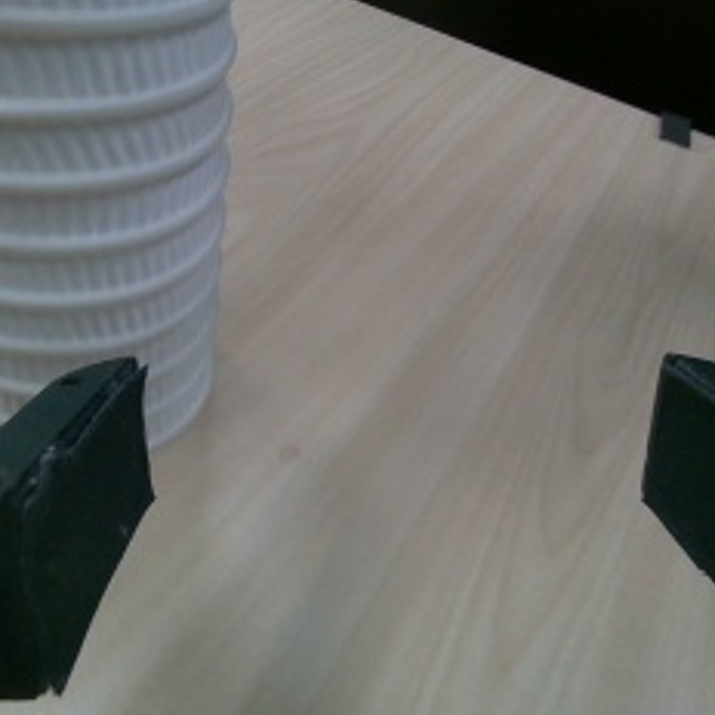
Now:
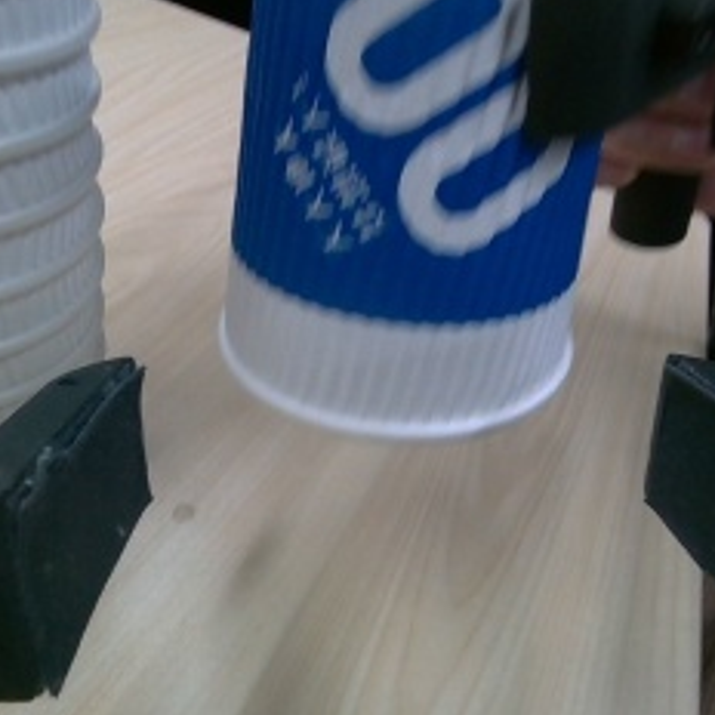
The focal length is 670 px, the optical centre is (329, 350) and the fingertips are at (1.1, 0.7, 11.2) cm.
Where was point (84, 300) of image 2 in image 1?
[208, 248]
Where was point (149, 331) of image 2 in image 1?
[249, 282]
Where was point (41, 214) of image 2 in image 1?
[183, 163]
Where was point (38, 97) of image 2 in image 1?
[193, 48]
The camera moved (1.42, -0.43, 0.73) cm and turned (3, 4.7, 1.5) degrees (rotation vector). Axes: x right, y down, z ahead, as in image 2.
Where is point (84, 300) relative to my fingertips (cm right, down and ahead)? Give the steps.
Match in image 1: (208, 248)
Lens distortion: small
Without the rotation = (208, 248) rotated by (-3, -4.7, -1.5) degrees = (149, 286)
Shift in x = 149 - 84 = 65 px
Pixels from centre = 149 - 329 = -180 px
Depth = (focal length * move right - pixels from centre * move ahead) / shift = (670 * 1.42 - (-180) * 0.73) / 65 = (951.4 - (-131.4)) / 65 = 1082.8 / 65 = 16.7 cm
Right of the camera = (x - centre x) * depth / focal length = (84 - 329) * 16.7 / 670 = -6.1 cm
Down from the camera = (y - centre y) * depth / focal length = (300 - 350) * 16.7 / 670 = -1.2 cm
From the fingertips = (right, down, depth) - fingertips = (-6.1, -1.2, 16.7) - (1.1, 0.7, 11.2) = (-7.2, -1.9, 5.5) cm
Would closing now pinch that exact spot? no
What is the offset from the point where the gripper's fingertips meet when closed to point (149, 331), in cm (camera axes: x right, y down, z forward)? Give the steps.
Match in image 1: (249, 282)
Lens distortion: small
Without the rotation = (249, 282) rotated by (-3, -4.7, -1.5) degrees = (192, 319)
Shift in x = 192 - 149 = 43 px
Pixels from centre = 192 - 329 = -137 px
Depth = (focal length * move right - pixels from centre * move ahead) / shift = (670 * 1.42 - (-137) * 0.73) / 43 = (951.4 - (-100.01)) / 43 = 1051.41 / 43 = 24.5 cm
Right of the camera = (x - centre x) * depth / focal length = (149 - 329) * 24.5 / 670 = -6.6 cm
Down from the camera = (y - centre y) * depth / focal length = (331 - 350) * 24.5 / 670 = -0.7 cm
From the fingertips = (right, down, depth) - fingertips = (-6.6, -0.7, 24.5) - (1.1, 0.7, 11.2) = (-7.7, -1.4, 13.3) cm
Would closing now pinch that exact spot? no
